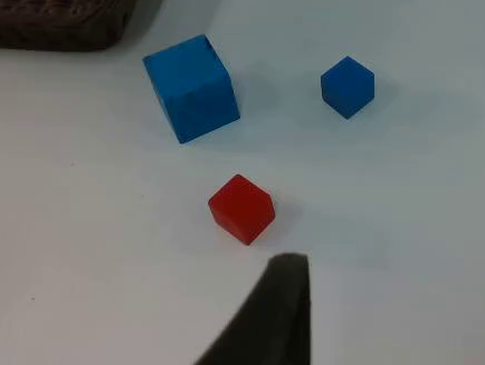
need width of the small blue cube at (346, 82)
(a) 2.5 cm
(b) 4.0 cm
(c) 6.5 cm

b

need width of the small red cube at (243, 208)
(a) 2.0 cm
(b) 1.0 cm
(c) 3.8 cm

c

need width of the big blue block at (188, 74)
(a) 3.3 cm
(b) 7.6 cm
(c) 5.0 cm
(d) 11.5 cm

c

